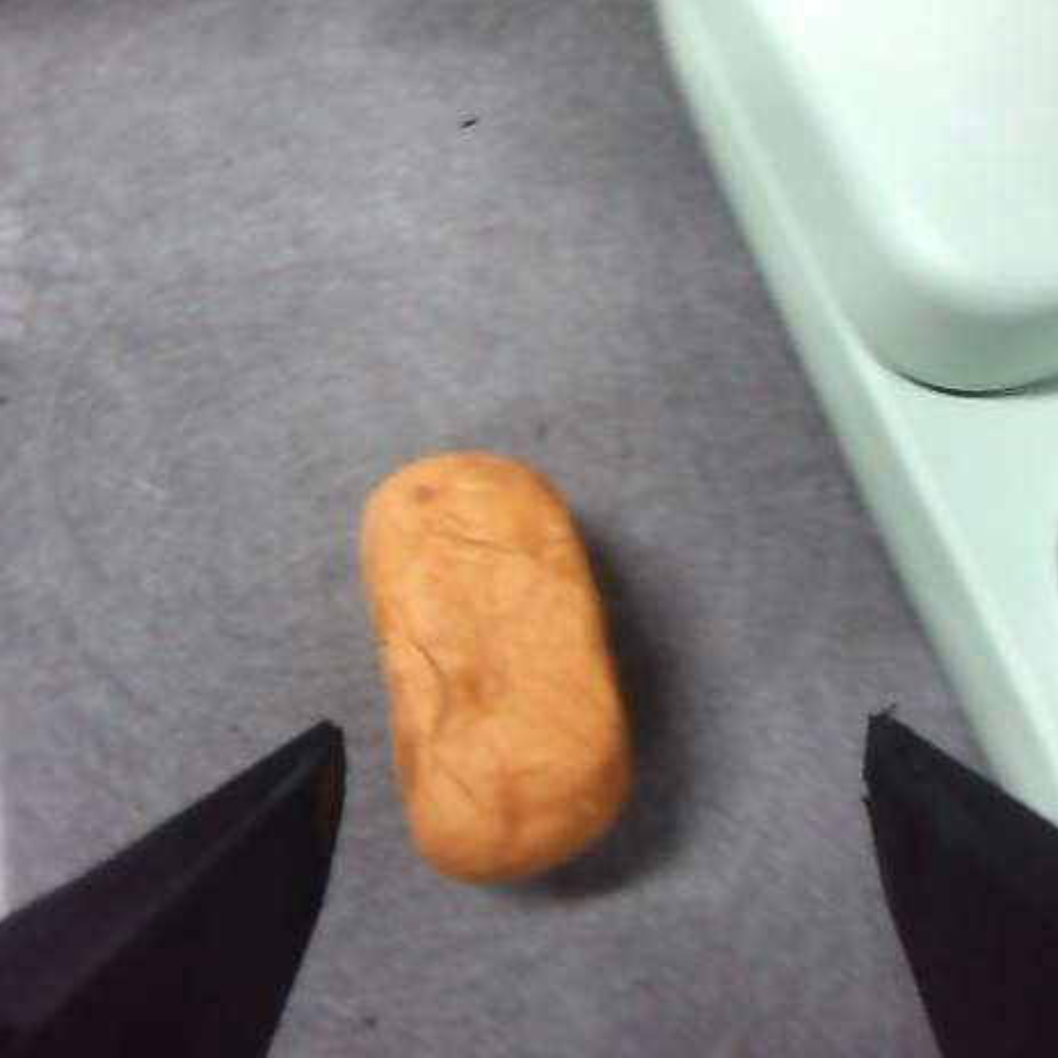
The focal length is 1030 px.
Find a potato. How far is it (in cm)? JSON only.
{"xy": [510, 743], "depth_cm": 19.7}
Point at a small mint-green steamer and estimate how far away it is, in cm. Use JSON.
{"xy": [1034, 245], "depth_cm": 19.8}
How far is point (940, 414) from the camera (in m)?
0.218
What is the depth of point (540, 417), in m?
0.279
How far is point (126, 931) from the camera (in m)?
0.078
